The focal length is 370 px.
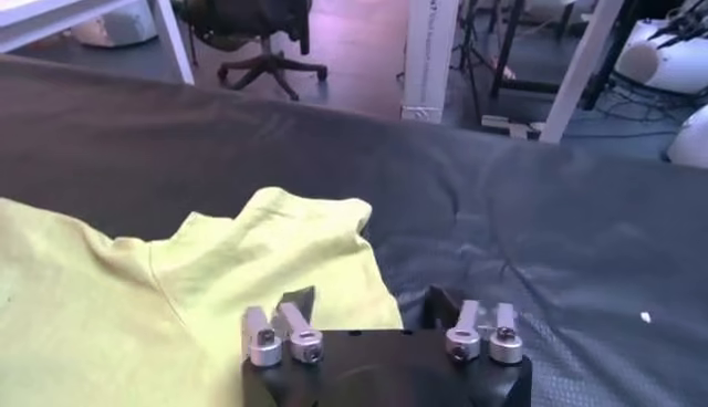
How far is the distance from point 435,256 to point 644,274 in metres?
0.163

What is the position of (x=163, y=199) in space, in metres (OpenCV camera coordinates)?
(-0.211, -0.011, 0.396)

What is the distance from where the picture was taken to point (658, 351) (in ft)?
0.766

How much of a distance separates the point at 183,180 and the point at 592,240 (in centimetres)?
43.0

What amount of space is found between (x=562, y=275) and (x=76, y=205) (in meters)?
0.485

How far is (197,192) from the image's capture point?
0.403 m

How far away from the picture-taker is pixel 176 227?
0.356 metres

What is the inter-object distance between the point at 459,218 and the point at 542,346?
0.140 m

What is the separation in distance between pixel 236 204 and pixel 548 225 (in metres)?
0.310

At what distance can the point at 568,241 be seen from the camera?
1.044 ft

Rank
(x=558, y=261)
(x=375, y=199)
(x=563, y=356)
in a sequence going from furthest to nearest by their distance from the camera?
(x=375, y=199)
(x=558, y=261)
(x=563, y=356)

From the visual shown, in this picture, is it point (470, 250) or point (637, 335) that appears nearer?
point (637, 335)

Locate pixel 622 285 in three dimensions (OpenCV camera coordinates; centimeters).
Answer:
(20.4, 5.9, 27.7)

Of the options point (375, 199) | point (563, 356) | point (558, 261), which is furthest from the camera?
point (375, 199)

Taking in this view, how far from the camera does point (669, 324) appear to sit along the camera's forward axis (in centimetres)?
24.9

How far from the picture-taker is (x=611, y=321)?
253 mm

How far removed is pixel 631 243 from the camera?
313 mm

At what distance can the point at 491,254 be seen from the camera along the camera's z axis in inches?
12.18

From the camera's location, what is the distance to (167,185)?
0.421 metres

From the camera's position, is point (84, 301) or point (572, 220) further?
point (572, 220)

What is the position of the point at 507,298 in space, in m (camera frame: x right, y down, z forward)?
(0.113, 0.066, 0.272)

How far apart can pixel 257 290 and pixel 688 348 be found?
29.1cm

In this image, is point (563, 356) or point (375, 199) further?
point (375, 199)
